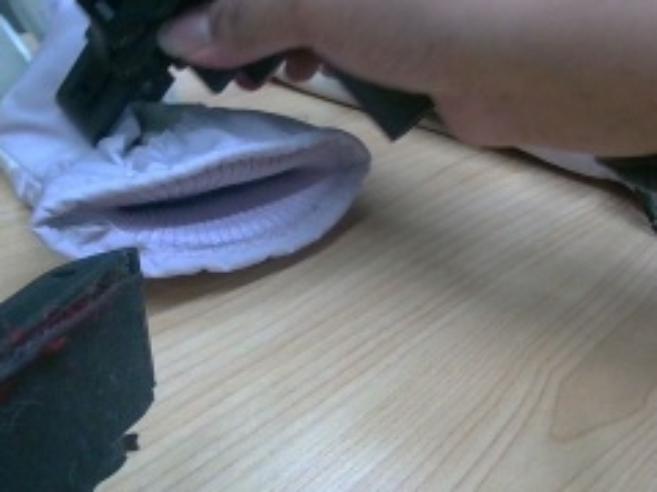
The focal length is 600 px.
1. Of the two, the spot at pixel (564, 116) and the spot at pixel (265, 213), which is closest to the camera?
(a) the spot at pixel (265, 213) (b) the spot at pixel (564, 116)
b
2. The spot at pixel (174, 188) — depth?
(a) 11.9 cm (b) 21.1 cm
b
3. Tell me the distance from the viewpoint to the spot at pixel (221, 70).
(a) 44.4 cm (b) 23.2 cm
b
